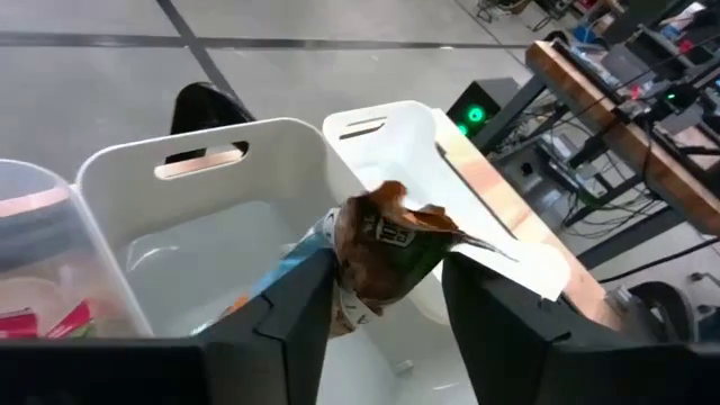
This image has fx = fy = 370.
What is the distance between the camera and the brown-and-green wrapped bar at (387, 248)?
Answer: The range from the camera to the brown-and-green wrapped bar at (387, 248) is 9.2 centimeters.
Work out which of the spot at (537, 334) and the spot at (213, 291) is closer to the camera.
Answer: Of the spot at (537, 334) and the spot at (213, 291), the one in front from the camera's view is the spot at (537, 334).
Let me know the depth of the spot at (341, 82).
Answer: The depth of the spot at (341, 82) is 200.5 centimeters.
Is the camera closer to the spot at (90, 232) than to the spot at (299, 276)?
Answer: No
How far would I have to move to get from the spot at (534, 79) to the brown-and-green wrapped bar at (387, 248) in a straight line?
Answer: A string stretched from the spot at (534, 79) to the brown-and-green wrapped bar at (387, 248) would measure 131.5 centimeters.
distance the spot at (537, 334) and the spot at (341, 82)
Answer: The segment joining the spot at (537, 334) and the spot at (341, 82) has a length of 207.2 centimeters.
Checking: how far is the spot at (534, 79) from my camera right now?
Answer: Looking through the camera, the spot at (534, 79) is about 120.0 centimeters away.
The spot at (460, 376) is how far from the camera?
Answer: The depth at the spot at (460, 376) is 20.9 centimeters.
